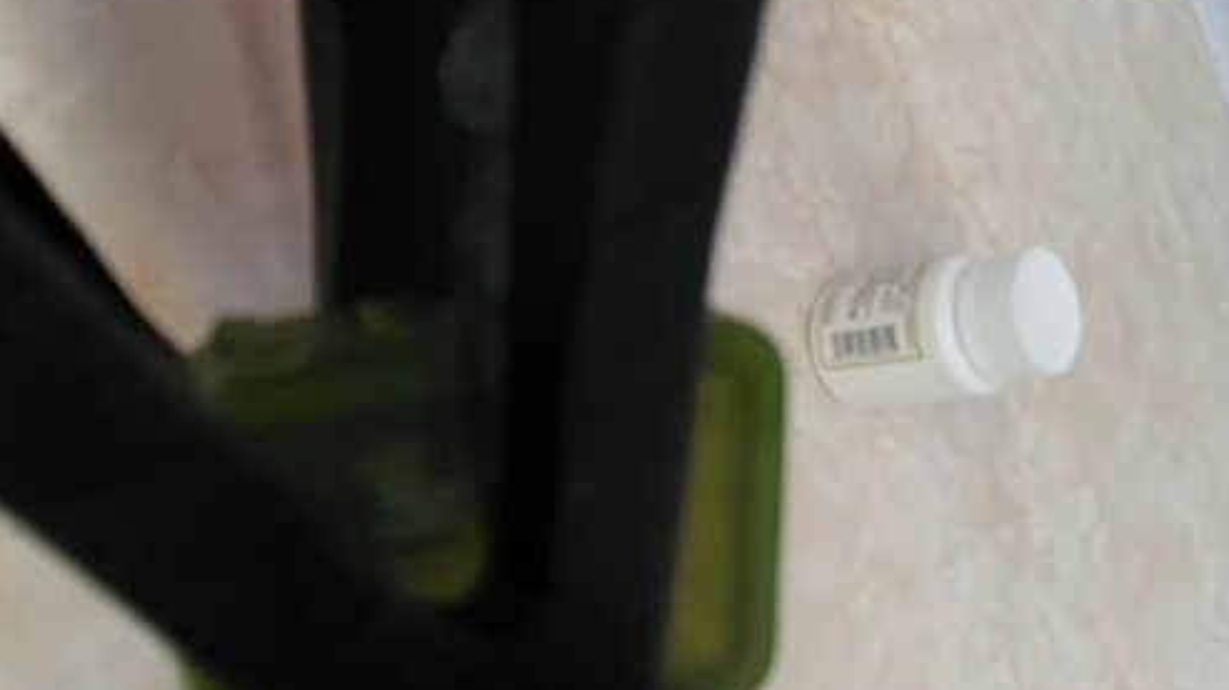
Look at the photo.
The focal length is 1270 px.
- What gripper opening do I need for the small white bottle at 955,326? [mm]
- Approximately 32 mm.
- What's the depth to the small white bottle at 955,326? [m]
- It's about 0.272 m away.
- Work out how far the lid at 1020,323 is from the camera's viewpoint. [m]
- Roughly 0.261 m from the viewpoint.
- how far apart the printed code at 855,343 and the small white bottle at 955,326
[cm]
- About 2.8 cm, straight-line.
